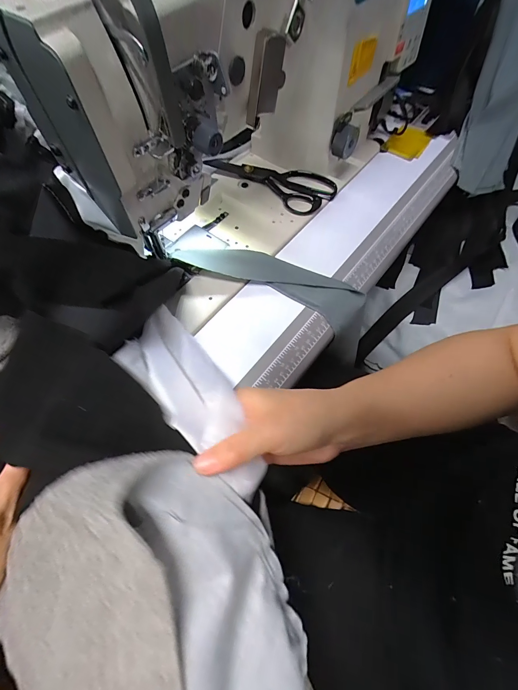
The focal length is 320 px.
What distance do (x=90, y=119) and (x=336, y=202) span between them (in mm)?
336

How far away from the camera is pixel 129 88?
8.98 inches

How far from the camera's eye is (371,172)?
0.488 meters

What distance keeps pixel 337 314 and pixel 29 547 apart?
344mm

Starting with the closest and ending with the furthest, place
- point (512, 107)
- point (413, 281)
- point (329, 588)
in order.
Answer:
point (329, 588) < point (512, 107) < point (413, 281)

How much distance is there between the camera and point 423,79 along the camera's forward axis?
1.714 ft

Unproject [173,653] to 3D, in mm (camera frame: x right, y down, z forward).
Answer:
(-46, 168, 176)

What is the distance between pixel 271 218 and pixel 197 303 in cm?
17.0

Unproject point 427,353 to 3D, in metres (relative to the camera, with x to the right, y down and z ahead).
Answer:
(0.163, 0.009, 0.311)

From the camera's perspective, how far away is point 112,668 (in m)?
0.173

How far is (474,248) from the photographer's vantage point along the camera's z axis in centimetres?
60.2

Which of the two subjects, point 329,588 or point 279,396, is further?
point 329,588

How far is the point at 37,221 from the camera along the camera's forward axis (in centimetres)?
31.7

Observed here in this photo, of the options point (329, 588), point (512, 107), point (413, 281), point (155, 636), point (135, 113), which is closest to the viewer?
point (155, 636)

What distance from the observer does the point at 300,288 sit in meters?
0.384

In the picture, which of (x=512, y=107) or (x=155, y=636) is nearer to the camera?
(x=155, y=636)

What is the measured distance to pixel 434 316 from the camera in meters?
0.568

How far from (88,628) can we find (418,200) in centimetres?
55.6

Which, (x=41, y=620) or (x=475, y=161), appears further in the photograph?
(x=475, y=161)

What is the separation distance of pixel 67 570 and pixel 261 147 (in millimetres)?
558

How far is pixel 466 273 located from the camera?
0.575m

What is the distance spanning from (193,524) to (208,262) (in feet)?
0.921

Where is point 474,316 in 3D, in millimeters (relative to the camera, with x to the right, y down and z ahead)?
(376, -51, 563)
